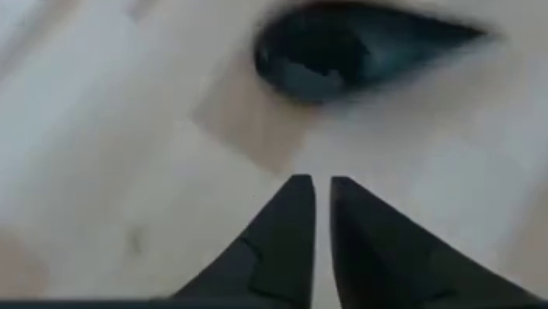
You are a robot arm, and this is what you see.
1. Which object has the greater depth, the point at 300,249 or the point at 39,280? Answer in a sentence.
Of the point at 300,249 and the point at 39,280, the camera is farther from the point at 39,280.
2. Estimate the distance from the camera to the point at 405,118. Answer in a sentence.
In this image, the depth of the point at 405,118 is roughly 0.216 meters.
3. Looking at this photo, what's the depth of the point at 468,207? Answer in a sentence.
Seen from the camera, the point at 468,207 lies at a depth of 0.207 meters.
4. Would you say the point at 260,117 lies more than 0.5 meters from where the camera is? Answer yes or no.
no
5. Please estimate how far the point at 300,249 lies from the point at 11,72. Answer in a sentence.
The Euclidean distance from the point at 300,249 to the point at 11,72 measures 0.189 meters.
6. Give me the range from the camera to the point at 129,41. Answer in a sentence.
Along the camera's viewing axis, the point at 129,41 is 0.220 meters out.
